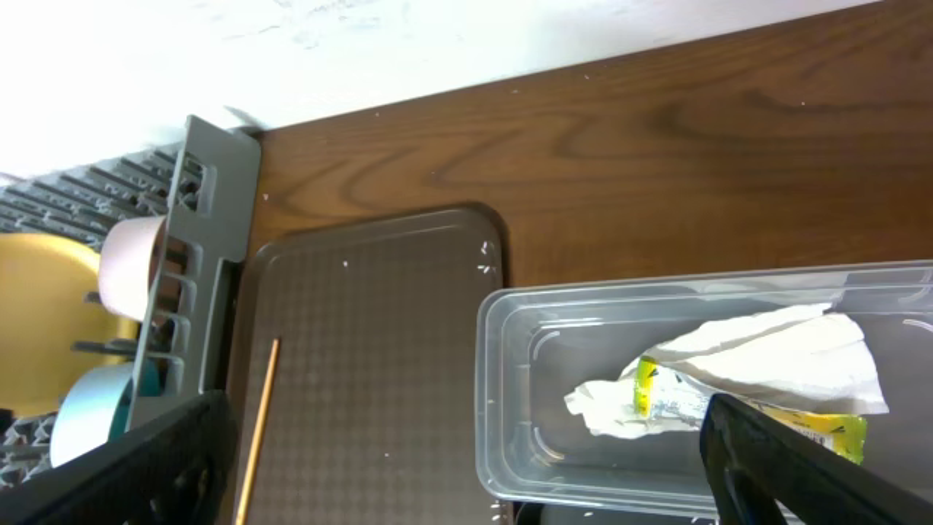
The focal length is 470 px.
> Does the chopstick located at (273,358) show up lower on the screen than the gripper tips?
no
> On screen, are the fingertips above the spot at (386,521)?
yes
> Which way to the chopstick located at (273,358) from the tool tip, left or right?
left
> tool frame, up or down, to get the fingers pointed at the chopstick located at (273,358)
down
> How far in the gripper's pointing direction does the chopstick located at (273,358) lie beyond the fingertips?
33.2 centimetres
